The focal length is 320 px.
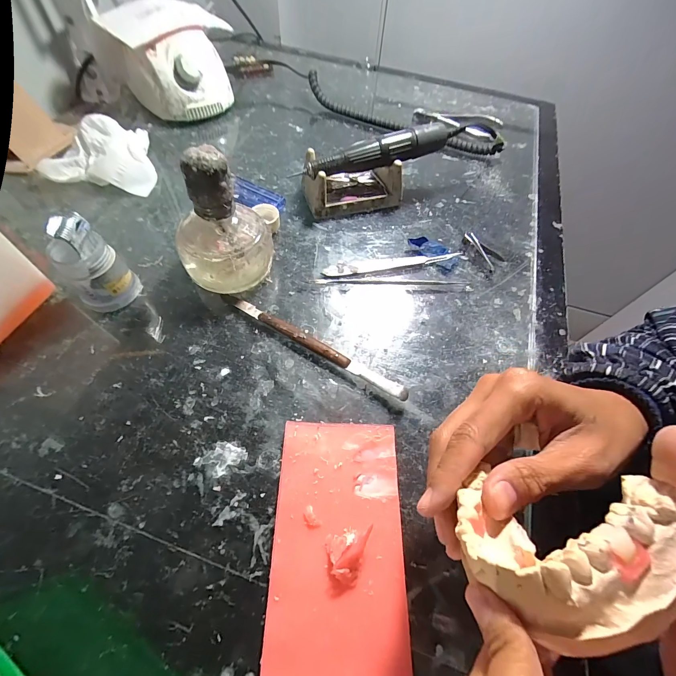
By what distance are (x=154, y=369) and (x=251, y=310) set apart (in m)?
0.085

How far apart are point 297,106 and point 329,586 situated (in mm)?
579

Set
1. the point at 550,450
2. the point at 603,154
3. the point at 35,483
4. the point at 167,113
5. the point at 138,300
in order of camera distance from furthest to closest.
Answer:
1. the point at 603,154
2. the point at 167,113
3. the point at 138,300
4. the point at 35,483
5. the point at 550,450

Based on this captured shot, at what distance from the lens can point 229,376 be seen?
0.780 feet

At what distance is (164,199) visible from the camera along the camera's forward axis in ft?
1.102

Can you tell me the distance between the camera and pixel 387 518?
19.4 cm

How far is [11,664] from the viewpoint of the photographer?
0.498ft

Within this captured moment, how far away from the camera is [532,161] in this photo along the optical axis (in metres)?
0.413

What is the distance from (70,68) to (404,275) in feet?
1.716

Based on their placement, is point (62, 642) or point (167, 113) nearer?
point (62, 642)

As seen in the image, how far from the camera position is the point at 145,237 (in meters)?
0.306

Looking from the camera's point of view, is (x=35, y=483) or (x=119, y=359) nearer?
(x=35, y=483)

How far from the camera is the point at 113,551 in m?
0.182

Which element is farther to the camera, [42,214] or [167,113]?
[167,113]

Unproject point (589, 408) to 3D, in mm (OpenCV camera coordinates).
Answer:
(128, 36, 160)

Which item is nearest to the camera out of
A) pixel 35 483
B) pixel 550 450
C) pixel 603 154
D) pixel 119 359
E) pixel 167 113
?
pixel 550 450

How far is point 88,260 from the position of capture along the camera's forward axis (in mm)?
226

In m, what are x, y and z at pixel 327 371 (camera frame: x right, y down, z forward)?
(-0.008, 0.026, 0.244)

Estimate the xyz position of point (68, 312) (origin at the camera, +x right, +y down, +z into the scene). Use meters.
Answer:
(-0.221, -0.021, 0.258)

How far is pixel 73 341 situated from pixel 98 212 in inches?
6.18

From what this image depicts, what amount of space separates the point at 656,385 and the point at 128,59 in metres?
0.592

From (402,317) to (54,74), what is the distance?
21.32 inches

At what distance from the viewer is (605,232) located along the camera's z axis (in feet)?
2.707
